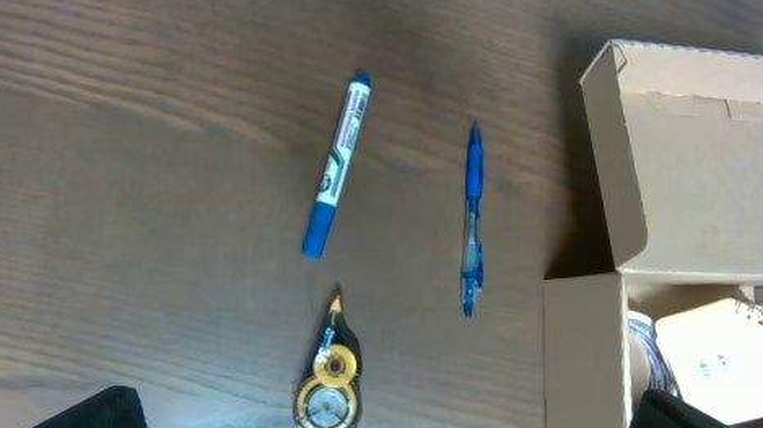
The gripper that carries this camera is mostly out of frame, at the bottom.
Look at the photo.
Q1. how far till the fingertips are even with the blue cap near (322, 214)
[inches]
A1. 11 in

Q2. What is the current distance between the fingertips and the box near (745, 142)? [inches]
A2. 14 in

Q3. If the gripper were to line up with the blue cap near (322, 214), would it shift left or right?
A3. left

